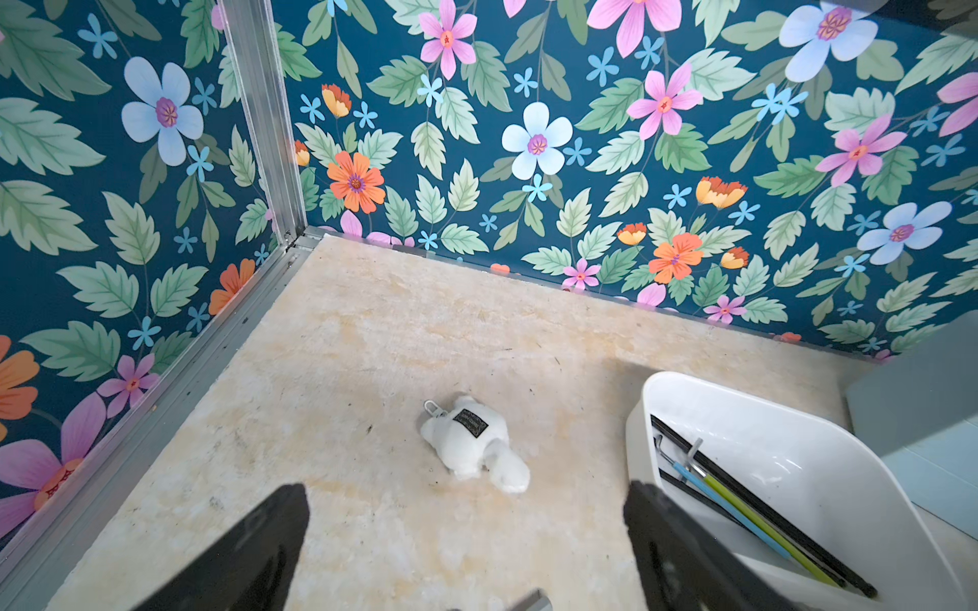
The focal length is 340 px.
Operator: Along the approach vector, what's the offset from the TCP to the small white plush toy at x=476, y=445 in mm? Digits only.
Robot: 152
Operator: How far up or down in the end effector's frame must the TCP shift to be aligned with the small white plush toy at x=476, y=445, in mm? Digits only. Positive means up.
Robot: -147
